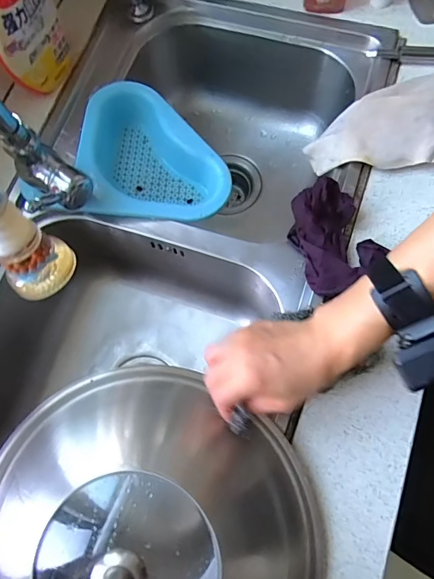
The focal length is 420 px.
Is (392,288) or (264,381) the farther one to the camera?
(264,381)

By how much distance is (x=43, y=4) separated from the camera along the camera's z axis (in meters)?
0.50

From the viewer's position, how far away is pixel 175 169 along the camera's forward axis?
0.58 metres

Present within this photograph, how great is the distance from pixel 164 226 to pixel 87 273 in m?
0.19

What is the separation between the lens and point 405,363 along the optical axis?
31.4 cm

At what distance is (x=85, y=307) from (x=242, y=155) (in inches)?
14.39

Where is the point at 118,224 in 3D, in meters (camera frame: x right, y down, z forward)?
(-0.122, -0.080, 0.516)

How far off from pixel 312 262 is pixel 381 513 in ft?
0.83

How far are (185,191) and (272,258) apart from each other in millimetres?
171

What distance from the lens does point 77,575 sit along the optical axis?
1.366ft

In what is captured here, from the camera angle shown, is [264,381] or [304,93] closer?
[264,381]

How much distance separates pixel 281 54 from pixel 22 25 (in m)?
0.34

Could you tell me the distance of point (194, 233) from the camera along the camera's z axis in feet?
1.66

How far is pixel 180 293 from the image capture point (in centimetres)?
64.0

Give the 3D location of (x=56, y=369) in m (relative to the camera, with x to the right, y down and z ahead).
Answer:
(-0.246, 0.123, 0.641)

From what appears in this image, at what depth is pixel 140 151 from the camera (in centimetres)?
58.5

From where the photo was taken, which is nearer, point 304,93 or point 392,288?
point 392,288

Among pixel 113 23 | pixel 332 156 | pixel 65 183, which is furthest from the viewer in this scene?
pixel 113 23

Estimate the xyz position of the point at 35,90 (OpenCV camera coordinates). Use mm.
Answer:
(-238, -261, 547)

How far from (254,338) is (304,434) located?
132 mm

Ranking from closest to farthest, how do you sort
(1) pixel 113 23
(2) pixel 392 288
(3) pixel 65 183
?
(2) pixel 392 288 → (3) pixel 65 183 → (1) pixel 113 23

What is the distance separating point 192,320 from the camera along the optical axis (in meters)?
0.65

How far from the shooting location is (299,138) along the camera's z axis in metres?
0.69
